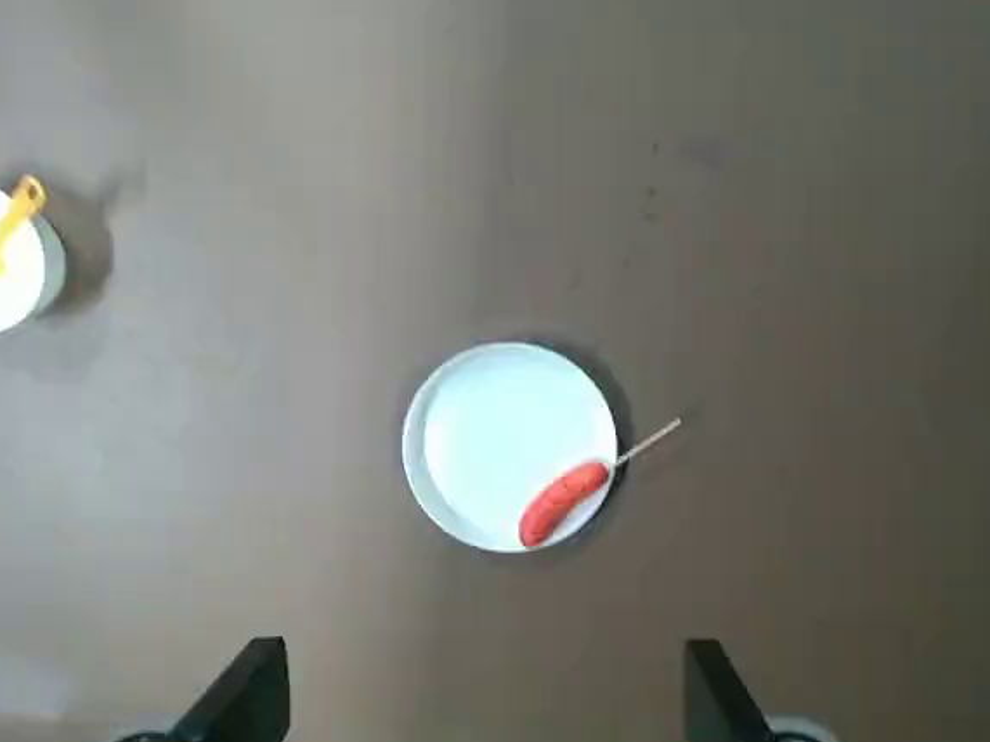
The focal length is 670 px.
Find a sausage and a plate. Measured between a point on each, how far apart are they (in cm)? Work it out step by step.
Sausage: at (578, 484), depth ≈ 57.1 cm
Plate: at (503, 416), depth ≈ 58.6 cm
Offset in the image plane ≈ 8.6 cm
Depth offset = 58.6 − 57.1 = 1.5 cm
Total distance = √(offset in the image plane² + depth offset²) = √(8.6² + 1.5²) = 8.7 cm
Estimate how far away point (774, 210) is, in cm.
56.1
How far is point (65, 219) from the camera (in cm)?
55.9
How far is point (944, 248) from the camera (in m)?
0.57
